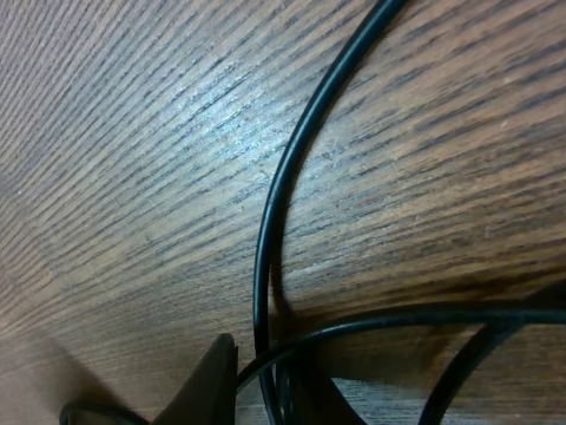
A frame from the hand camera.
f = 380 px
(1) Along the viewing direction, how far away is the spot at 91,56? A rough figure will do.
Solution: 10 cm
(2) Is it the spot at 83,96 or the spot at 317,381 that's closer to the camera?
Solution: the spot at 317,381
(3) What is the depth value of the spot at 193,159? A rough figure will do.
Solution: 9 cm
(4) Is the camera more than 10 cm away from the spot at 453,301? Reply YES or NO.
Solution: NO
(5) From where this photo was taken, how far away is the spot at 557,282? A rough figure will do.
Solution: 6 cm
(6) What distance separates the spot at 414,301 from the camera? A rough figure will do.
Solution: 8 cm
